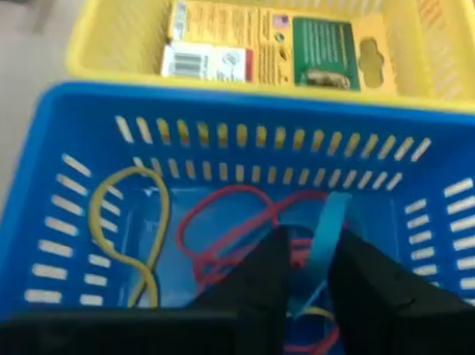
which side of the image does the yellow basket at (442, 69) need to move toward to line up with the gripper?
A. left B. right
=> A
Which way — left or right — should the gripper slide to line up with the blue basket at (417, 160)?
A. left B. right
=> B
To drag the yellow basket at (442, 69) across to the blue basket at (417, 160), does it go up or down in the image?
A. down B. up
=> A
